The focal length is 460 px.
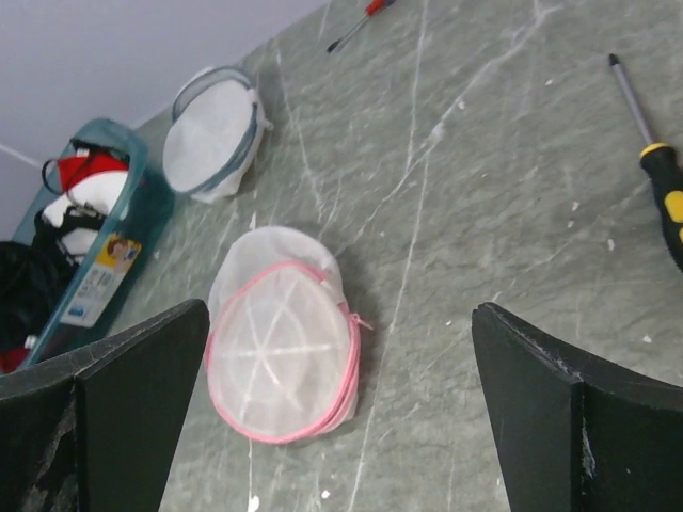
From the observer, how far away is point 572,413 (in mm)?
79

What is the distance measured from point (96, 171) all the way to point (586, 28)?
0.630 metres

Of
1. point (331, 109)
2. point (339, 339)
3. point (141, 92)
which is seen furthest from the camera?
point (141, 92)

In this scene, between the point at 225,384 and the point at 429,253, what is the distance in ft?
0.722

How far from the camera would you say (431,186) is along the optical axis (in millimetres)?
414

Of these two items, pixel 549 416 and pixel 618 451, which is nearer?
pixel 618 451

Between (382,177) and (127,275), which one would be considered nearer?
(382,177)

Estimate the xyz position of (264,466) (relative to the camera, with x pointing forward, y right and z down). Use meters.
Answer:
(0.421, -0.070, 0.191)

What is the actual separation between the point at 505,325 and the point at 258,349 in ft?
1.032

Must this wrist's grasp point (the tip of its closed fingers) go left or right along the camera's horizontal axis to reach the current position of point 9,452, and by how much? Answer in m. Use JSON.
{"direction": "left", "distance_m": 0.047}

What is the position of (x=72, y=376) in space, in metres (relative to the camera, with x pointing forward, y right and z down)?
(0.086, -0.049, 0.022)

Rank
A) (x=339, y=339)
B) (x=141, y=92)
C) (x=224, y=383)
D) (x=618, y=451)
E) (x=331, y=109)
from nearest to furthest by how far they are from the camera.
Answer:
(x=618, y=451) < (x=339, y=339) < (x=224, y=383) < (x=331, y=109) < (x=141, y=92)

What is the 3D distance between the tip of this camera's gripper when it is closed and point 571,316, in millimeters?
231

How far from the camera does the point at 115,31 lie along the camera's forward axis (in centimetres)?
63.5

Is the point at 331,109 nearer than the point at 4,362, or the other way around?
the point at 331,109

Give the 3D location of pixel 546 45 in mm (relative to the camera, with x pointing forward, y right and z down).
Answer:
(393, 179, -183)

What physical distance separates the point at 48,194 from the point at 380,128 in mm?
525

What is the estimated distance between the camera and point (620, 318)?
29.6 centimetres

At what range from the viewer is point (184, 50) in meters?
0.667

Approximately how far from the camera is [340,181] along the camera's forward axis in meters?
0.480

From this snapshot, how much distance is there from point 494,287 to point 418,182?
125 millimetres

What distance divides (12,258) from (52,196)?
130 millimetres

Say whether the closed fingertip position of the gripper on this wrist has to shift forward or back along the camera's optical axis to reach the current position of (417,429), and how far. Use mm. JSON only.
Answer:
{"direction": "forward", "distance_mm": 201}

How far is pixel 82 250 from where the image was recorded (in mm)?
609

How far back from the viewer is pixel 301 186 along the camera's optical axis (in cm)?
51.2

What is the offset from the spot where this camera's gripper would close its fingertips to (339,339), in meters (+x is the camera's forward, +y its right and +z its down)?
(0.226, -0.001, 0.050)

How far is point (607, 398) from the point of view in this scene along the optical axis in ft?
0.228
